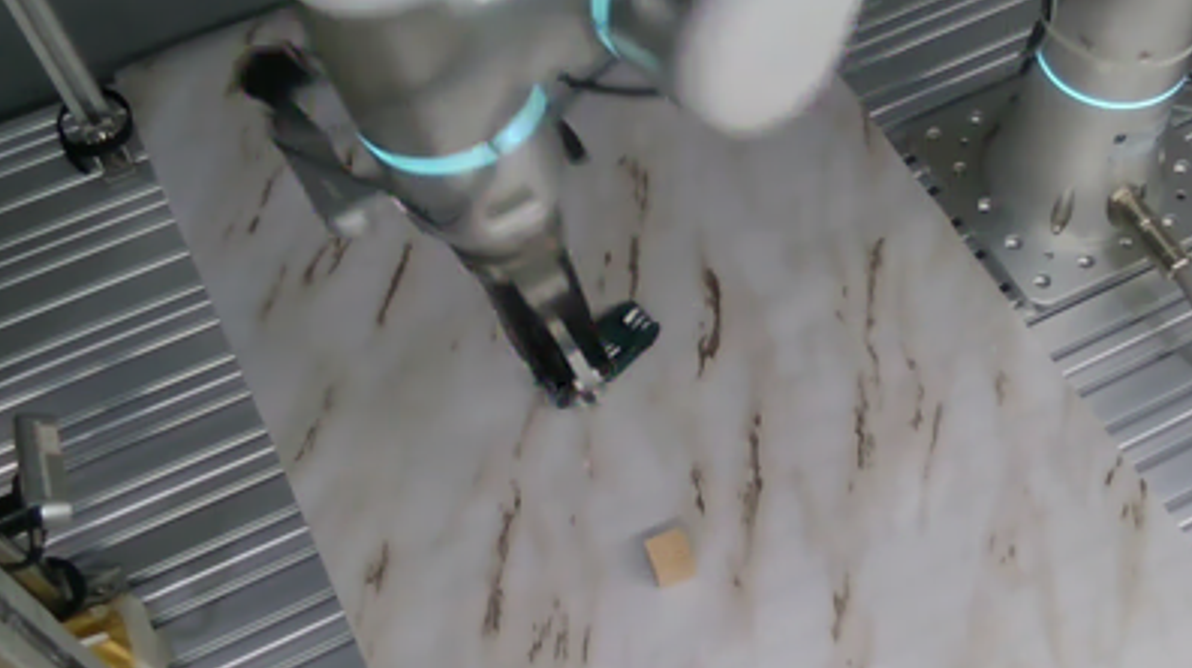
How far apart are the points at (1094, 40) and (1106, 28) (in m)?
0.016
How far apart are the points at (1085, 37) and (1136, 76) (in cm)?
5.3
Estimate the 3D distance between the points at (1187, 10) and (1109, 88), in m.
0.088
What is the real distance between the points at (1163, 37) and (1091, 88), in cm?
7.2
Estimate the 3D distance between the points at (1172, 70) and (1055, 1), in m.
0.107
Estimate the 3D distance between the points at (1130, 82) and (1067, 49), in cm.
5.5
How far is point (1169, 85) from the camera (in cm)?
109.1
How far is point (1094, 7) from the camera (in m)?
1.022
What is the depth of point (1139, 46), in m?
1.036
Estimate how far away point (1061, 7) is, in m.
1.052
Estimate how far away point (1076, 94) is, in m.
1.095
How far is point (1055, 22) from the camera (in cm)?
106.8
